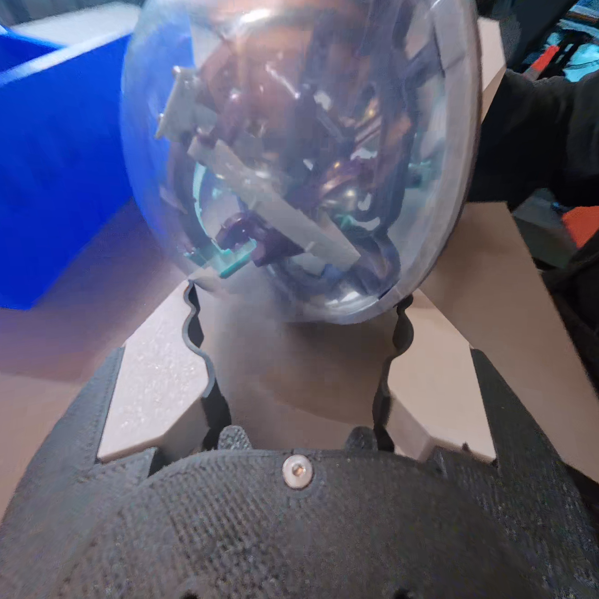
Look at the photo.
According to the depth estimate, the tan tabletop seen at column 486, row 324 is 21.4 cm from the camera.
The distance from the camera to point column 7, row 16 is 190.6 cm.
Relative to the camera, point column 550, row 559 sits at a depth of 4.3 cm.
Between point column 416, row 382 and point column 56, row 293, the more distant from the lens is point column 56, row 293.
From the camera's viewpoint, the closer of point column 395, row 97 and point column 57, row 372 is point column 395, row 97.
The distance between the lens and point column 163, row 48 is 7.7 cm.
